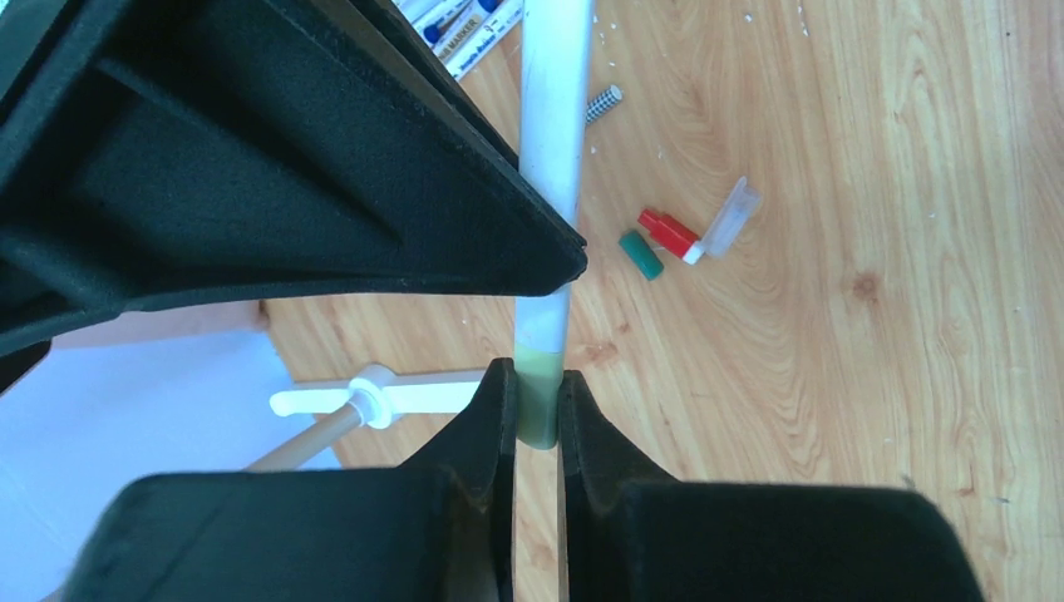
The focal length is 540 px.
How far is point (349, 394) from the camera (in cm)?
52.3
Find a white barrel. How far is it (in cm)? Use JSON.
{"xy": [553, 138], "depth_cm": 9.7}
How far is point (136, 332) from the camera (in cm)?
49.3
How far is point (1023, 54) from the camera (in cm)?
20.6
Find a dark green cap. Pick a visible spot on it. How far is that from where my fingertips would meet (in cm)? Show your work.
Where the fingertips would meet: pixel (538, 374), depth ≈ 14.9 cm
Dark green cap: pixel (641, 255), depth ≈ 31.9 cm
Ahead = object depth − fingertip depth = 31.9 − 14.9 = 17.0 cm
Right of the fingertips ≈ 6.0 cm
Down from the fingertips ≈ -4.9 cm
Total distance = √(ahead² + right² + down²) = √(17.0² + 6.0² + (-4.9)²) = 18.7 cm
